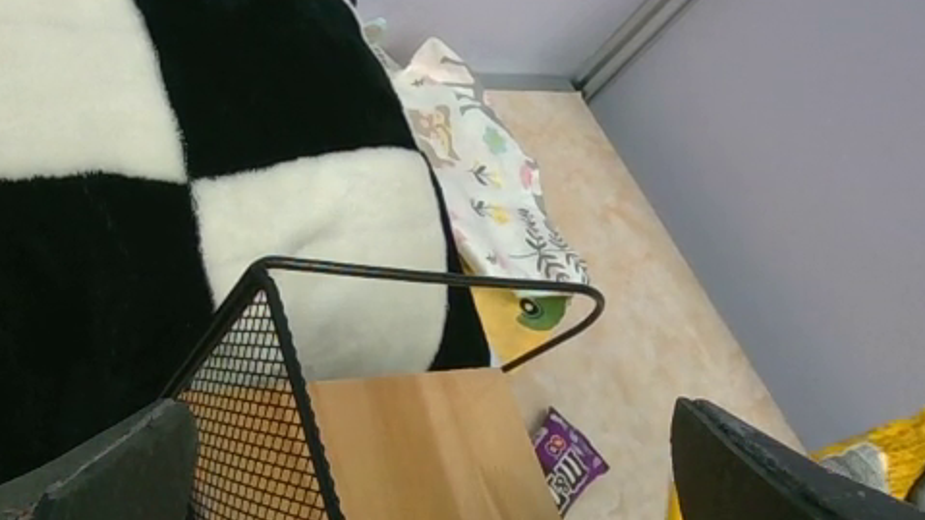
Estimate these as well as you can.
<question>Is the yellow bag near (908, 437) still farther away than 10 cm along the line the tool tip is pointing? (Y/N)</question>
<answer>N</answer>
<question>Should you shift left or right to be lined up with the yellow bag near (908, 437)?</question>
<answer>right</answer>
